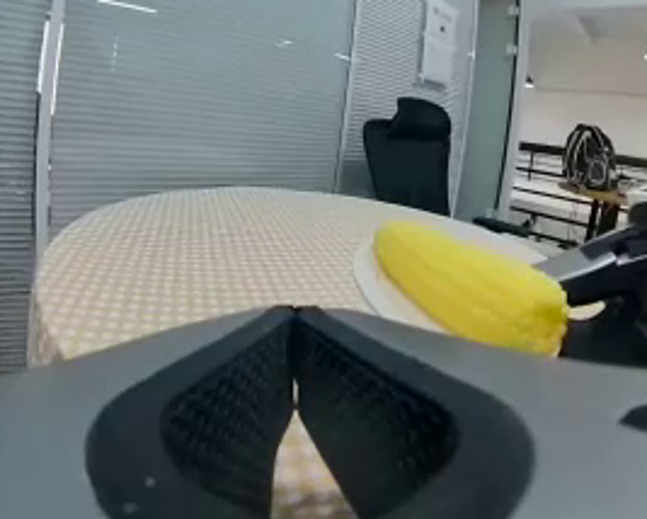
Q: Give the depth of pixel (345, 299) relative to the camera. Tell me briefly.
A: The depth is 52 cm.
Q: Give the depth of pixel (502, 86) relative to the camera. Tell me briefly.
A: The depth is 235 cm.
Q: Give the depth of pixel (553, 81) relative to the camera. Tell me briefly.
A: The depth is 320 cm.
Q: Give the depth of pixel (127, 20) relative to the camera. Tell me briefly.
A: The depth is 71 cm.
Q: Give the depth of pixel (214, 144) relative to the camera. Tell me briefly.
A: The depth is 103 cm.
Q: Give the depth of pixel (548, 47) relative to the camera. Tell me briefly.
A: The depth is 304 cm.
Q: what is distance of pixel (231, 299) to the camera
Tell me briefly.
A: The depth is 47 cm.
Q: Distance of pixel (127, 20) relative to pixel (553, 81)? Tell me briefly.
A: Estimated: 400 cm.
